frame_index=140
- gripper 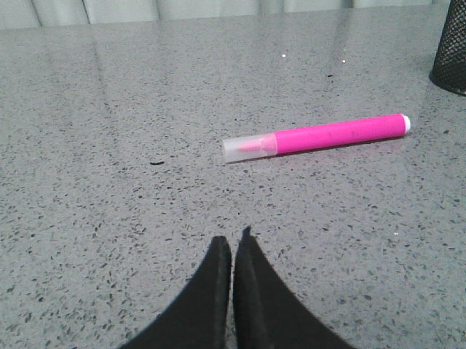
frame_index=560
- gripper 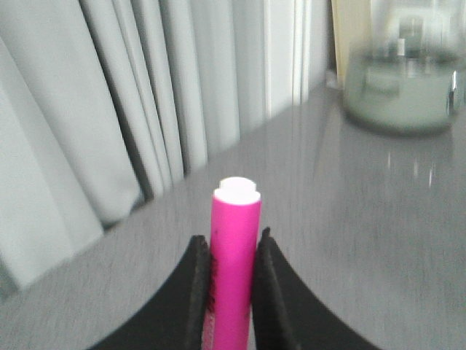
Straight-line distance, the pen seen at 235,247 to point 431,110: 718 mm.
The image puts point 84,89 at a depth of 456 mm.
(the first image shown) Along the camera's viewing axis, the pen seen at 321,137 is 236 mm out.
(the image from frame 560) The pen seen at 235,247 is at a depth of 100 mm.
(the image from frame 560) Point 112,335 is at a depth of 63 mm.
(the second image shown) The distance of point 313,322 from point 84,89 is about 453 mm.
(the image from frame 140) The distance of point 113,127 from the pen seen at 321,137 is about 160 mm.
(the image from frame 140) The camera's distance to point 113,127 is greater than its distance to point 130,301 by 129 mm.
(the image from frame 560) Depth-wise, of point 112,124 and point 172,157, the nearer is point 112,124.
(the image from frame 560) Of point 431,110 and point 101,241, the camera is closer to point 101,241.
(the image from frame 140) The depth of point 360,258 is 168 mm.
